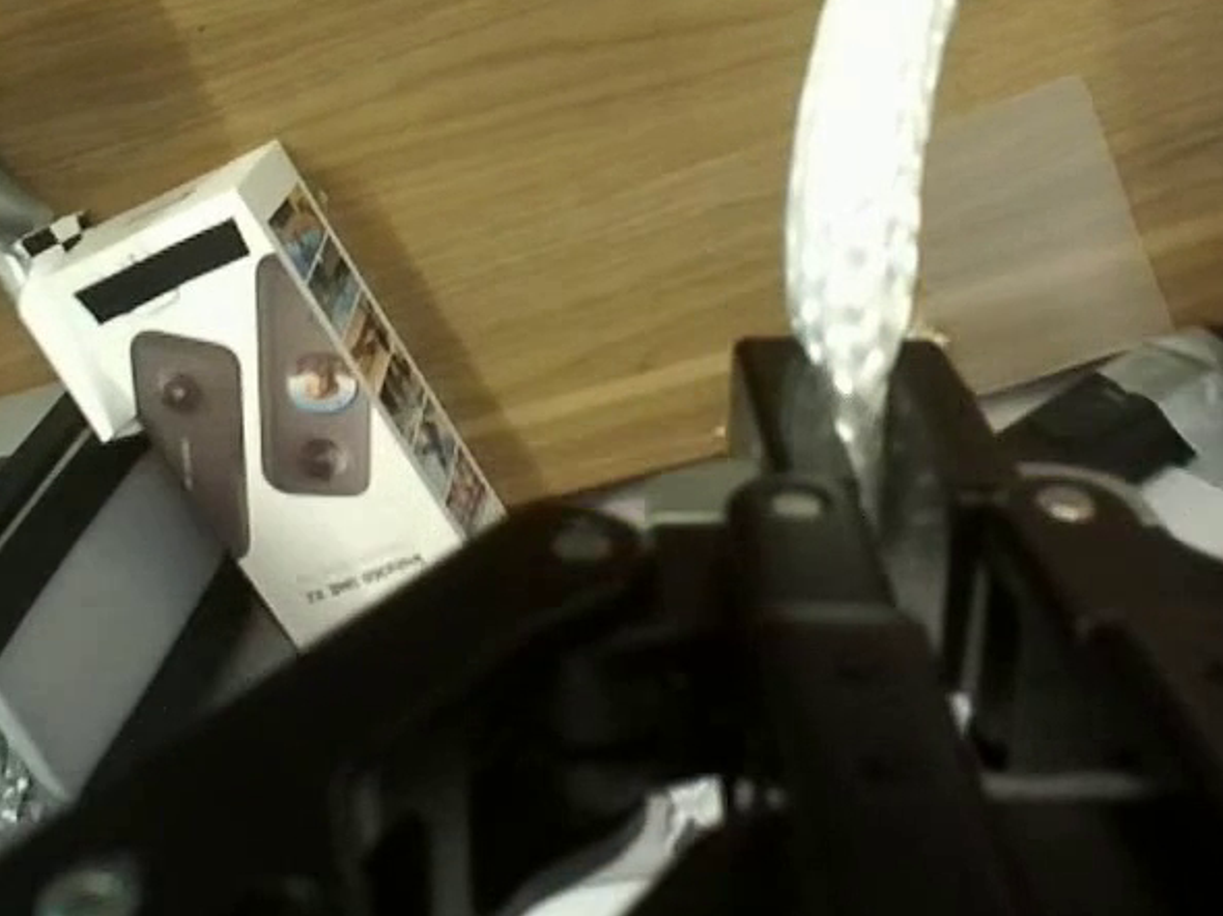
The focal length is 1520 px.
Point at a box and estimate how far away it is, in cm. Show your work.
Position in the image: (197, 305)
Opposite edges: (158, 449), (378, 305)
Size in pixels = sqrt((378 - 158)^2 + (449 - 305)^2) = 263 px
Physical size ≈ 12.2 cm
Depth = focal length * physical size / size in pixels = 1520 * 12.2 / 263 = 70.5 cm
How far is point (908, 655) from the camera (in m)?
0.100
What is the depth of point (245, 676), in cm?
76.1
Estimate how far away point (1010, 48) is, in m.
0.637
